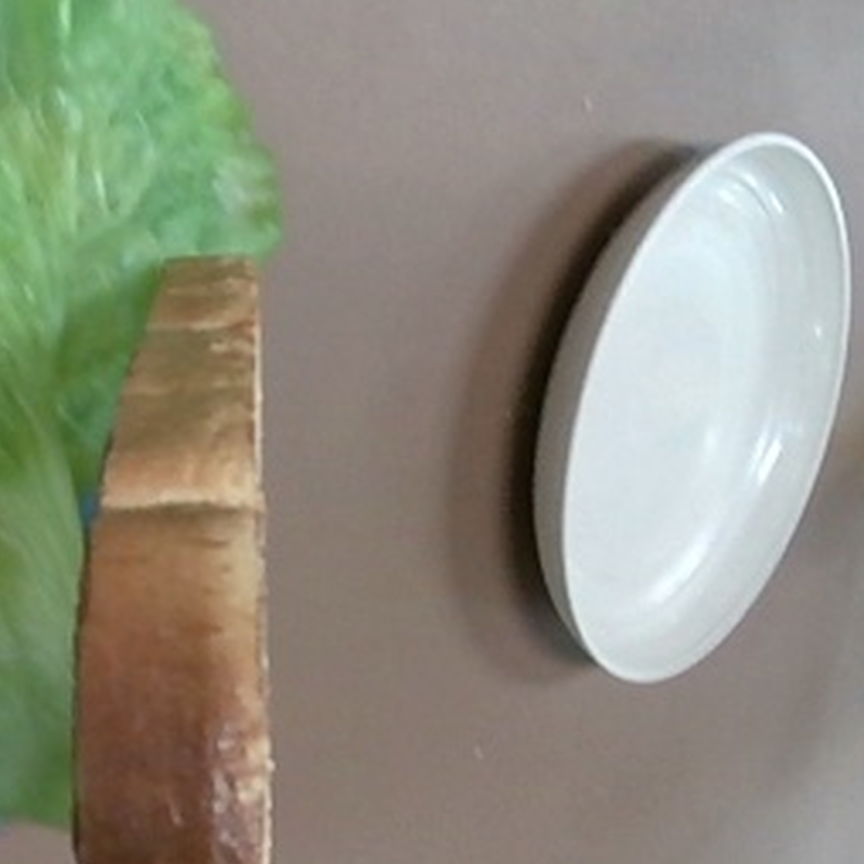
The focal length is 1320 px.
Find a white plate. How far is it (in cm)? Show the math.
Position in the image: (699, 375)
Edges: (603, 663), (779, 137)
Size in the image = sqrt((779 - 603)^2 + (663 - 137)^2) = 555 px
True size ≈ 19.3 cm
Distance from the camera = focal length * true size / size in the image = 1320 * 19.3 / 555 = 45.9 cm
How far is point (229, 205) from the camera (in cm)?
23.6
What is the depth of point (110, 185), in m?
0.218
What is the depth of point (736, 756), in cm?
65.0
